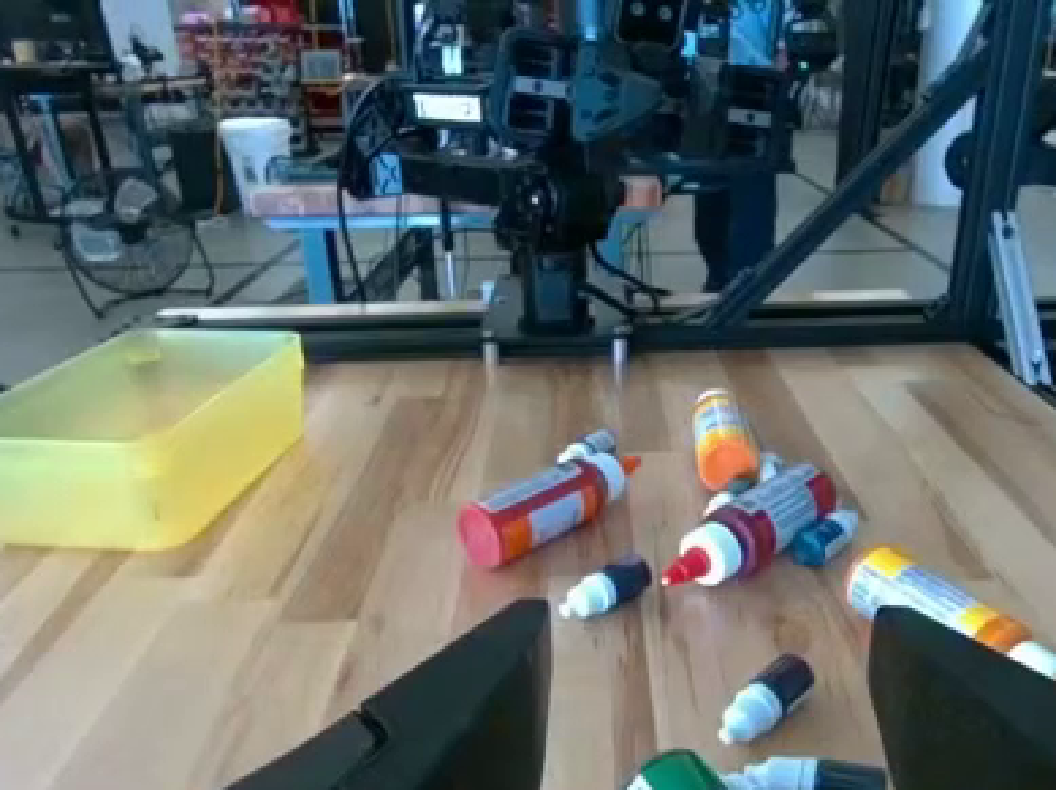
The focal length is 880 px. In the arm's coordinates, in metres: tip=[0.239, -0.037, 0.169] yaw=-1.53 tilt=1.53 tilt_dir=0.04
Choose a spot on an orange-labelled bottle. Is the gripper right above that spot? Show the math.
Orange-labelled bottle: at (728, 452)
Going straight down, the gripper lands: below the picture
Error right in the picture ≈ 0.035 m
Error up in the picture ≈ 0.392 m
Picture right, in the arm's axes = (cos(yaw), sin(yaw)) = (cos(-1.53), sin(-1.53)) = (0.041, -0.999)
Picture up, in the arm's axes = (-sin(yaw), cos(yaw)) = (0.999, 0.041)
Move = error right × picture right + error up × picture up = 0.035 × (0.041, -0.999) + 0.392 × (0.999, 0.041) = (0.393, -0.019) m
Target = tip + move = (0.239, -0.037) + (0.393, -0.019) = (0.632, -0.056) m
Length of the move = √(0.393² + (-0.019)²) = 0.393 m
Lined up (within 0.02 m)? 0.393 ≥ 0.02, so no
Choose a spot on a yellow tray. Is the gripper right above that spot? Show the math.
Yellow tray: at (112, 452)
Going straight down, the gripper lands: below the picture
Error right in the picture ≈ -0.276 m
Error up in the picture ≈ 0.310 m
Picture right, in the arm's axes = (cos(yaw), sin(yaw)) = (cos(-1.53), sin(-1.53)) = (0.041, -0.999)
Picture up, in the arm's axes = (-sin(yaw), cos(yaw)) = (0.999, 0.041)
Move = error right × picture right + error up × picture up = -0.276 × (0.041, -0.999) + 0.310 × (0.999, 0.041) = (0.298, 0.288) m
Target = tip + move = (0.239, -0.037) + (0.298, 0.288) = (0.537, 0.251) m
Length of the move = √(0.298² + 0.288²) = 0.414 m
Lined up (within 0.02 m)? 0.414 ≥ 0.02, so no
